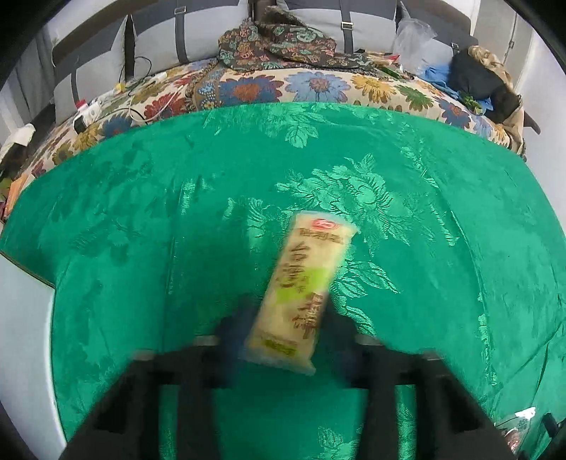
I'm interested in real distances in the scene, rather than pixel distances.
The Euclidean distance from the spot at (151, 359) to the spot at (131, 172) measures 0.210 m.
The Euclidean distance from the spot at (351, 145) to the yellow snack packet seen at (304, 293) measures 0.161 m.
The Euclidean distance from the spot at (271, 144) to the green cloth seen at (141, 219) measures 0.139 m.
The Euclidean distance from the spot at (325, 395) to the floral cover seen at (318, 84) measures 0.625 m.
